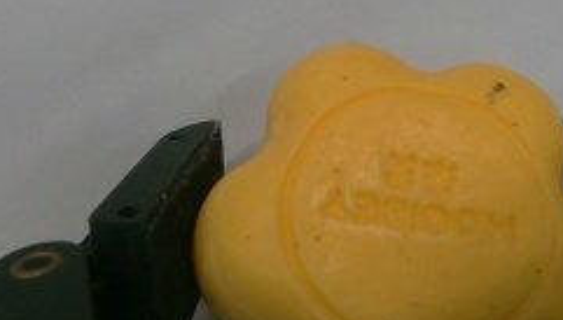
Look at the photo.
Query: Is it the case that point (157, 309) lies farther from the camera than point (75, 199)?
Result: no
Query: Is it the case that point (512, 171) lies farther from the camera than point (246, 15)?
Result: no
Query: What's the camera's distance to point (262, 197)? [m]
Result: 0.065 m
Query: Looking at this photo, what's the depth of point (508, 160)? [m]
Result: 0.062 m
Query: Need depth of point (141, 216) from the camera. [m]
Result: 0.068 m
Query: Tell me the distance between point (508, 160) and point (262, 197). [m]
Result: 0.032 m
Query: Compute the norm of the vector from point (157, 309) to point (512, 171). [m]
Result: 0.050 m
